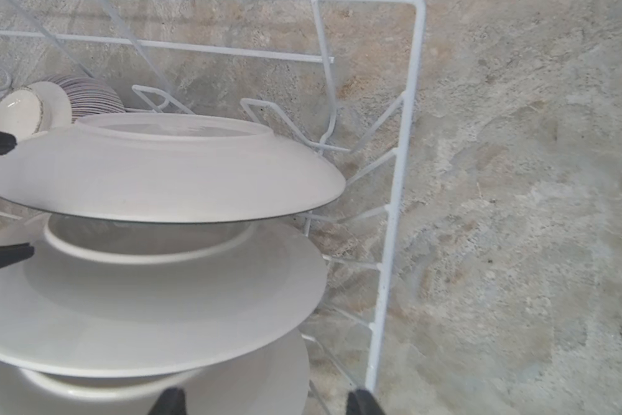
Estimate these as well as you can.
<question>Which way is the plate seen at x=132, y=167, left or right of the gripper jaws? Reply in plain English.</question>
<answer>To reach the plate seen at x=132, y=167, the hand has to go left.</answer>
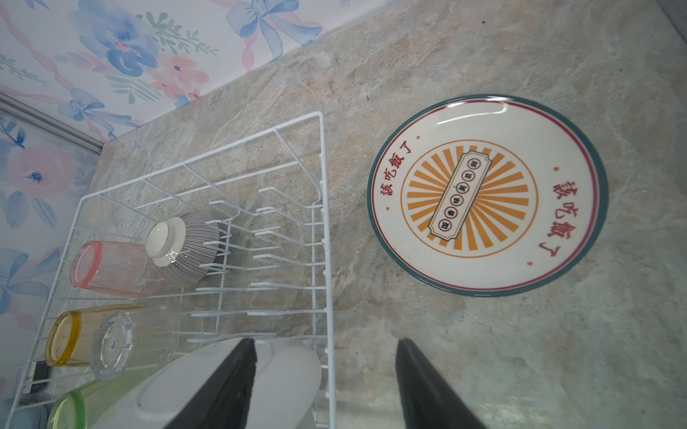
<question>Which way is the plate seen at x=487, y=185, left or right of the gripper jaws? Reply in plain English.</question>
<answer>To reach the plate seen at x=487, y=185, the hand has to go right.</answer>
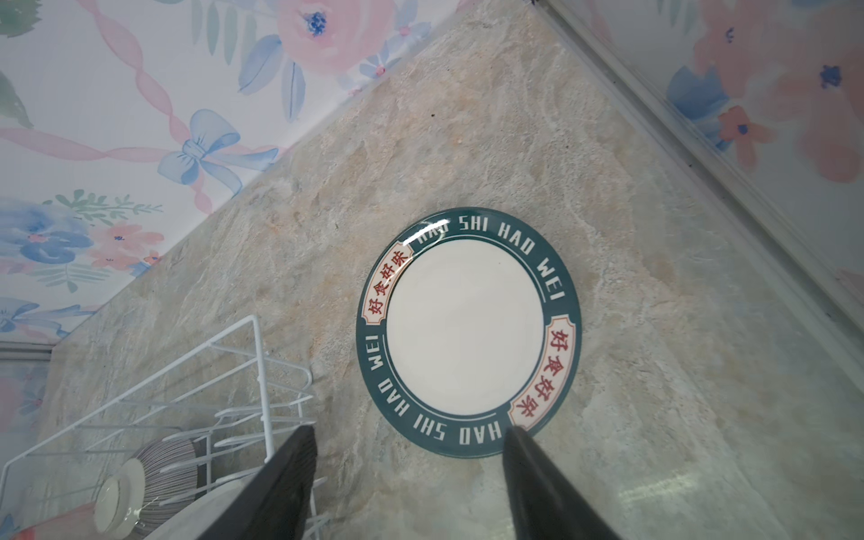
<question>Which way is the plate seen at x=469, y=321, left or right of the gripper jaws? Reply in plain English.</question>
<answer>To reach the plate seen at x=469, y=321, the hand has to go right.</answer>
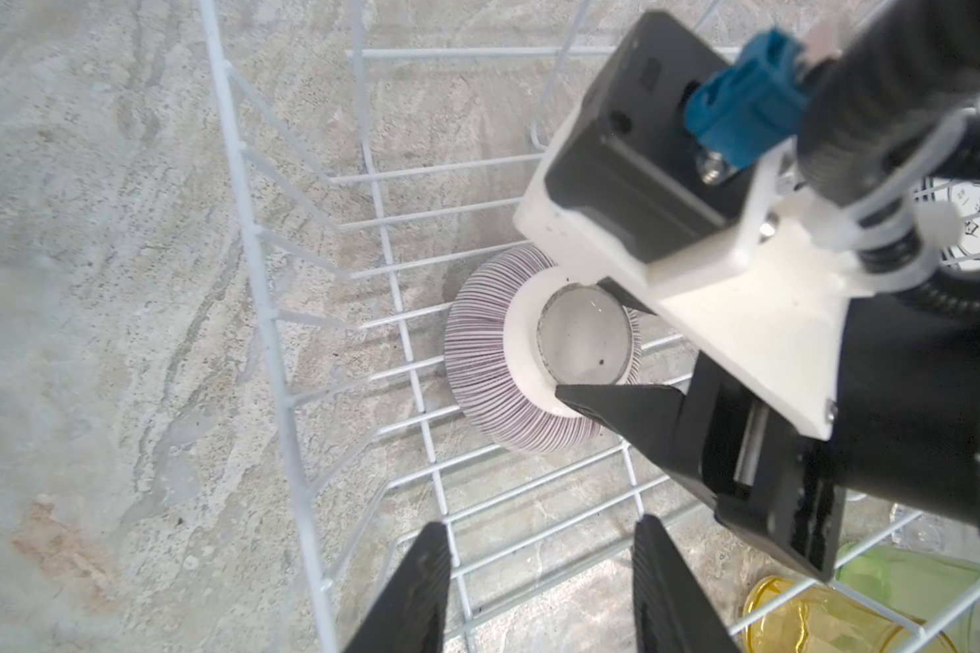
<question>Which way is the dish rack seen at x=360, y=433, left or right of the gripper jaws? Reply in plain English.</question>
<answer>To reach the dish rack seen at x=360, y=433, the hand has to go left.</answer>
